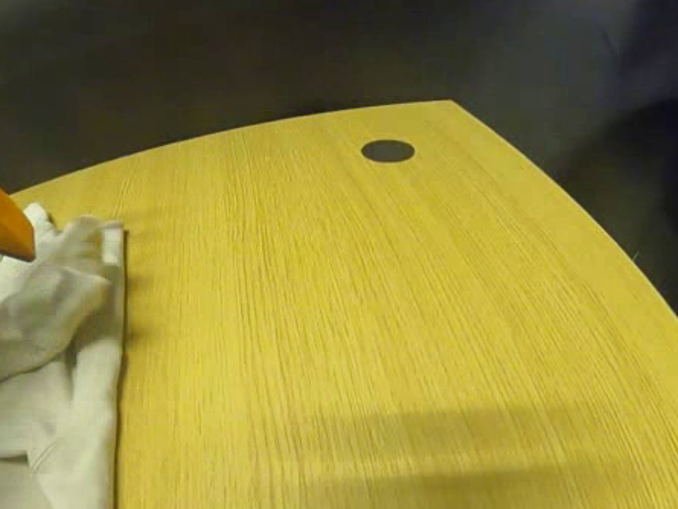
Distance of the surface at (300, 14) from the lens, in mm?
532
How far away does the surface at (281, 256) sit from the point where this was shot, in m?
0.402
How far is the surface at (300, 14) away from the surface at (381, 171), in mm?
249
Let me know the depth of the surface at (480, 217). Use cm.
42.5
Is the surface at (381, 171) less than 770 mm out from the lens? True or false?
True.
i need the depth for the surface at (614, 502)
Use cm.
20.4
